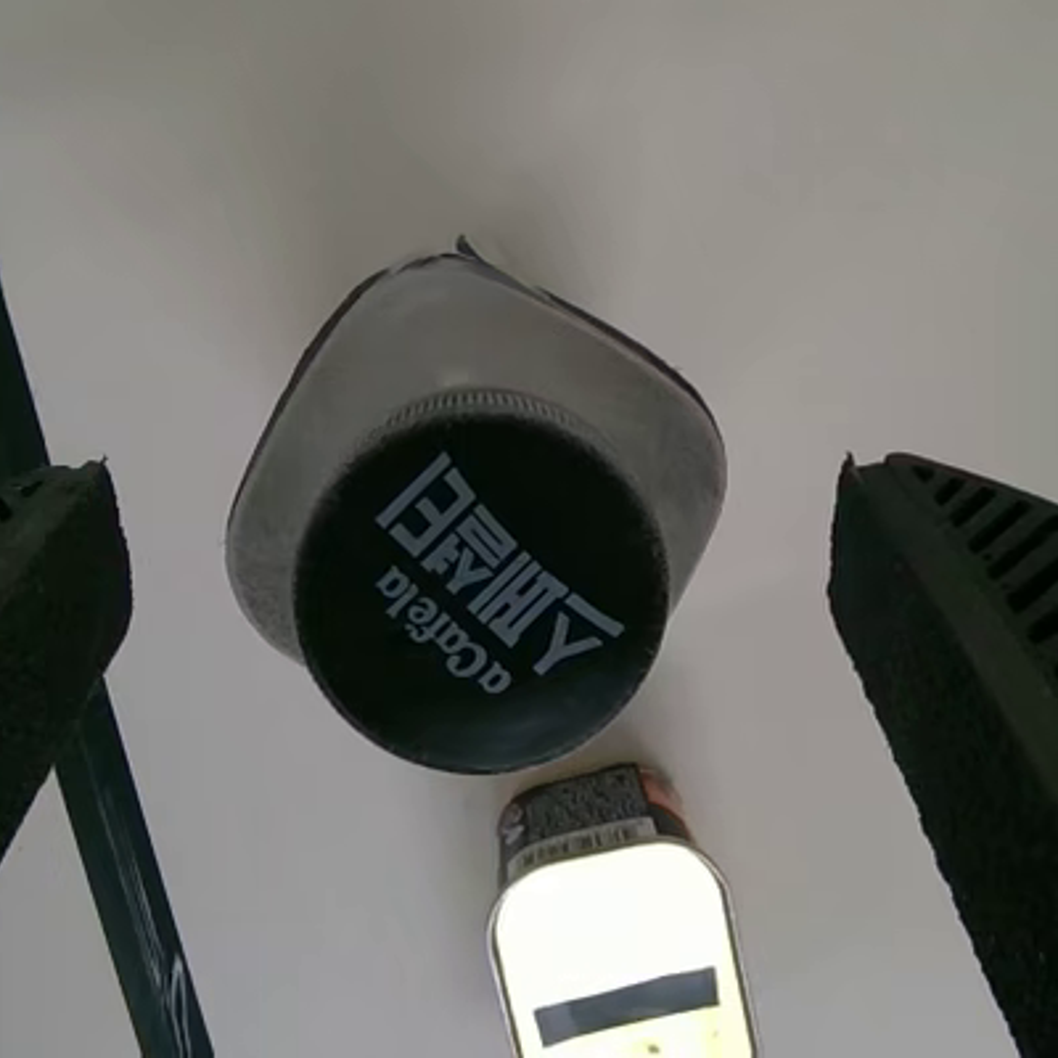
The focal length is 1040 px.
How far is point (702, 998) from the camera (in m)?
0.24
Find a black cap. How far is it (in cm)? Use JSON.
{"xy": [480, 569], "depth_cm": 10.6}
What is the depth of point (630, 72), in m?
0.26
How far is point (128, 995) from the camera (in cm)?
27.7
